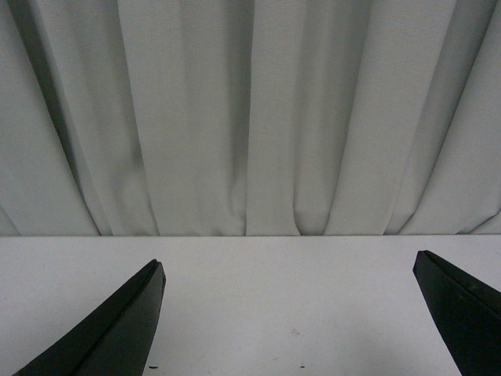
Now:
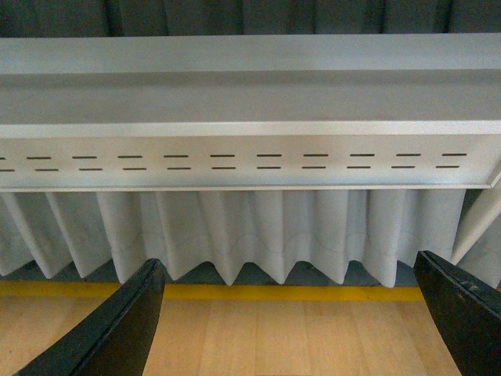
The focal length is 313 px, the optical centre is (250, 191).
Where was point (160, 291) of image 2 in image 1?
on the gripper
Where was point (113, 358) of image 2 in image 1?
on the gripper
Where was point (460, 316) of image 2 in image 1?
on the gripper
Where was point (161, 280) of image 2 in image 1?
on the gripper
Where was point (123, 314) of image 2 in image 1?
on the gripper
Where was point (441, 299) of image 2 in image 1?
on the gripper
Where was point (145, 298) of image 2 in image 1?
on the gripper
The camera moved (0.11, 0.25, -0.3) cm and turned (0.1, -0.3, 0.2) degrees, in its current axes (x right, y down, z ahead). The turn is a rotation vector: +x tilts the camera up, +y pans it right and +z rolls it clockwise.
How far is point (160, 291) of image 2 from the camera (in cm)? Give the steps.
Match in image 1: it moves with the camera, so can't triangulate
Depth by eye ≈ 9.6 cm
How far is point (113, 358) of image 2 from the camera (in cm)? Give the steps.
Match in image 1: it moves with the camera, so can't triangulate
Depth by eye ≈ 7.3 cm
